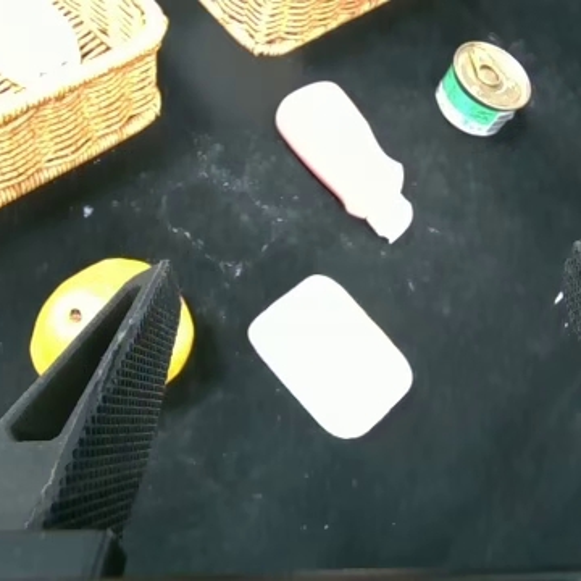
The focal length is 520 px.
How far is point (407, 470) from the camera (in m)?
0.292
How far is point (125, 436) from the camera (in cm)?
9.0
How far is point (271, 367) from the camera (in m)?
0.291
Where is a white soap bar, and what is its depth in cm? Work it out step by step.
Pixel: (323, 346)
Opposite edges: (281, 298), (384, 415)
Size in pixels = sqrt((384 - 281)^2 + (415 - 298)^2) = 156 px
Physical size ≈ 8.7 cm
Depth = focal length * physical size / size in pixels = 520 * 8.7 / 156 = 29.0 cm
